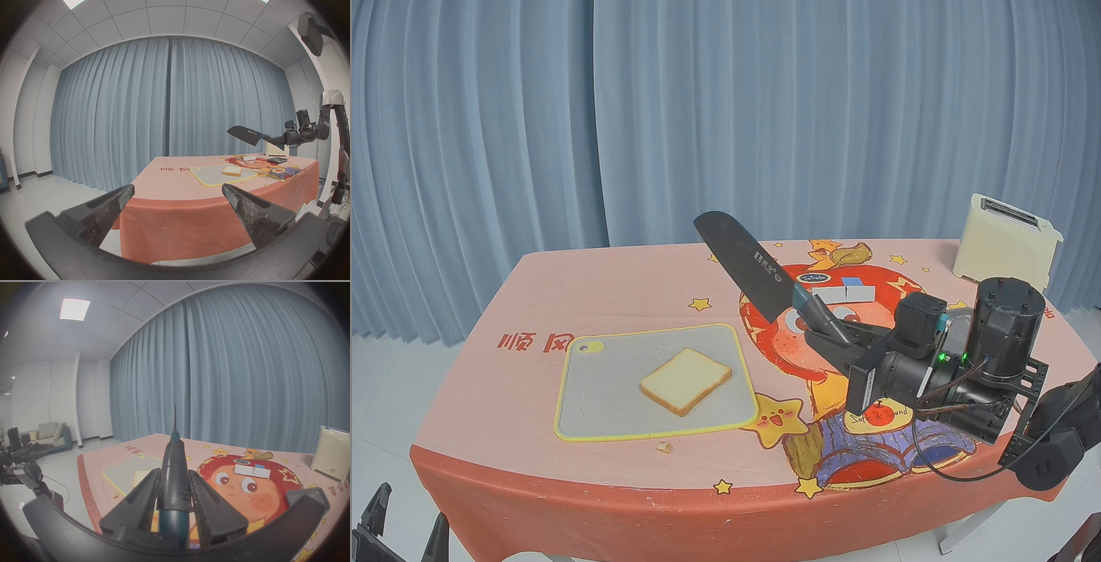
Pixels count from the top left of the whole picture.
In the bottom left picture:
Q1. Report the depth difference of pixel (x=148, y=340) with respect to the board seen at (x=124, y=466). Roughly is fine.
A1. Around 1125 mm

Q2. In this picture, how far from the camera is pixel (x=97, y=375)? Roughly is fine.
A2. Around 2494 mm

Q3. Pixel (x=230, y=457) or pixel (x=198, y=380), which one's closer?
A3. Pixel (x=230, y=457)

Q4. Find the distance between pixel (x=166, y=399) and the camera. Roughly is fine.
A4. Around 1352 mm

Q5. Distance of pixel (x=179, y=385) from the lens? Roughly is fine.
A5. Around 1152 mm

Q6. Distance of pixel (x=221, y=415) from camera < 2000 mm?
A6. Yes

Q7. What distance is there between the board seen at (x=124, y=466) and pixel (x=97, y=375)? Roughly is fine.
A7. Around 3778 mm

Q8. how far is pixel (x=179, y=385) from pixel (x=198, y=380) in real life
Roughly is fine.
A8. Around 248 mm

